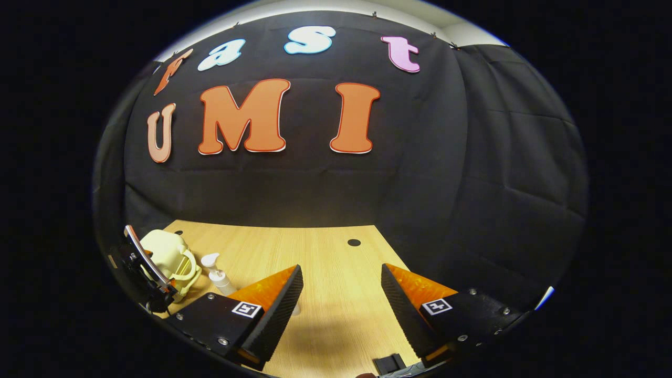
### How much distance separates the camera from the spot at pixel (211, 227)?
Options: 0.65 meters | 0.30 meters | 1.43 meters
0.65 meters

### What depth does the camera see the spot at pixel (450, 276) at?
Options: 1.08 meters | 0.58 meters
0.58 meters

### Tell me how far it is between the spot at pixel (211, 227) and the spot at pixel (395, 231).
Options: 0.93 meters | 0.62 meters
0.93 meters

### Depth reading at the spot at pixel (462, 237)?
Options: 0.55 meters | 0.31 meters | 0.95 meters | 1.67 meters
0.55 meters

### Depth of the spot at pixel (395, 231) from the viewer?
Options: 0.82 meters | 1.34 meters | 0.31 meters | 0.50 meters
0.82 meters

### How far away does the spot at pixel (295, 188) sit from the point where this was shot?
Options: 0.64 meters | 0.17 meters | 0.33 meters
0.64 meters

